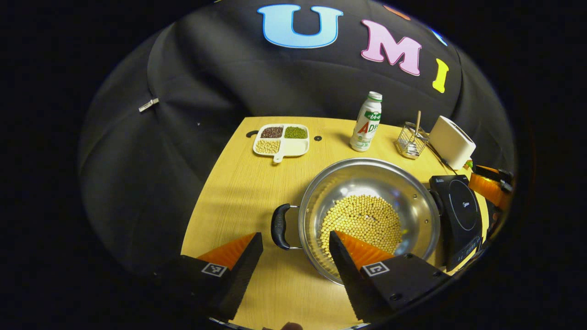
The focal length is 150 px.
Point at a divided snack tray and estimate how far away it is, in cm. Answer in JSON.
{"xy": [294, 145], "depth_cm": 39.8}
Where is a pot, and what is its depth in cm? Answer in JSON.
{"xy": [369, 177], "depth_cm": 29.0}
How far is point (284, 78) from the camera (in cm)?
47.3
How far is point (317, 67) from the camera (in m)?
0.442
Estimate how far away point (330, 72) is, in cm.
45.8
